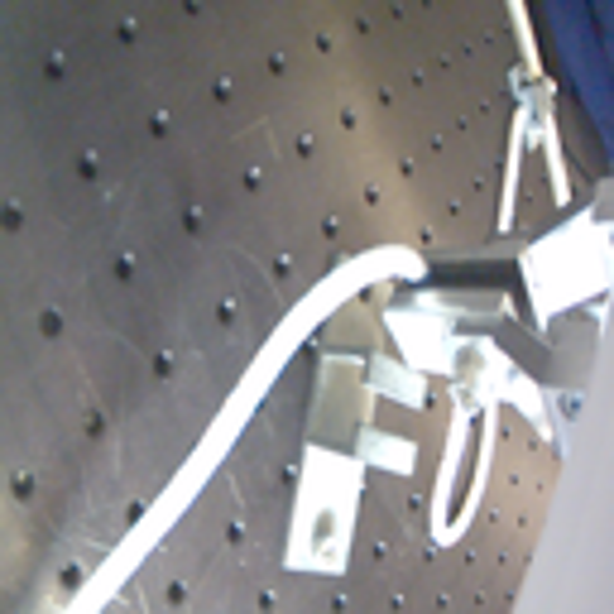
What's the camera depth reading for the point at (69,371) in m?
0.128
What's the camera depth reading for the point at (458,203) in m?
0.230
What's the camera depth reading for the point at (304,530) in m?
0.170
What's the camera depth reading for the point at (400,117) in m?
0.207
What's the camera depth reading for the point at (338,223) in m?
0.184
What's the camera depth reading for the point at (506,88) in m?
0.262
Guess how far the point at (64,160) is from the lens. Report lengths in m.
0.127
